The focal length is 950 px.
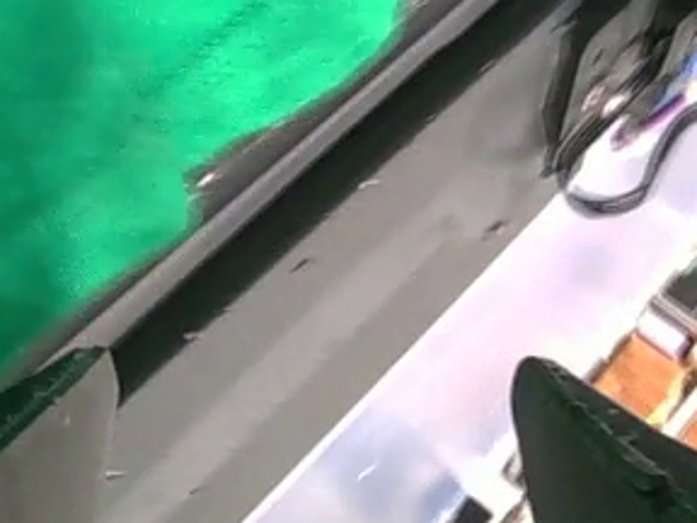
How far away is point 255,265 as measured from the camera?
0.221 metres

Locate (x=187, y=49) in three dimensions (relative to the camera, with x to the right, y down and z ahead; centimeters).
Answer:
(-2.7, -3.5, 15.5)

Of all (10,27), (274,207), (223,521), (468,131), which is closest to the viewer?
(10,27)

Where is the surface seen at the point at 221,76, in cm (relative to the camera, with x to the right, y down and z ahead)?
(-2.2, -3.3, 16.6)

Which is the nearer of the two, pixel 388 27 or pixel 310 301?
pixel 388 27

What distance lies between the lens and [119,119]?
0.153 meters

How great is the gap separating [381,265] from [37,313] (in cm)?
12.8

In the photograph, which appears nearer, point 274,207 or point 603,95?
point 274,207

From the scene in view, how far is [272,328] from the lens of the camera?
244 millimetres

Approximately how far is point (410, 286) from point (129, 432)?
0.385 ft

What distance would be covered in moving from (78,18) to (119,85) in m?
0.018

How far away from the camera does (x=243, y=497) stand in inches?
11.92

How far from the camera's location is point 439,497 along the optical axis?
24.29 inches

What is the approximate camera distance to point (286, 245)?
0.226 m

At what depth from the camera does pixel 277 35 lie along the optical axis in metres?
0.169

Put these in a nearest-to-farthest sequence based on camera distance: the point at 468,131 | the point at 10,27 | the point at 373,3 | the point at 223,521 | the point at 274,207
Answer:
the point at 10,27 < the point at 373,3 < the point at 274,207 < the point at 468,131 < the point at 223,521

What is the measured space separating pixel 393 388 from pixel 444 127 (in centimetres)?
14.0

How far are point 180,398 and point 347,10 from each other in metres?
0.103

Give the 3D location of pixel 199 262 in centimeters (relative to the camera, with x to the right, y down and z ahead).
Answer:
(-3.4, 0.0, 21.2)

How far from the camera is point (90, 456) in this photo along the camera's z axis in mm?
130

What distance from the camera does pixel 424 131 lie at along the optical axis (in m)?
0.246

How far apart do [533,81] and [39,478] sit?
214 mm

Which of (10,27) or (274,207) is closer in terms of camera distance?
(10,27)
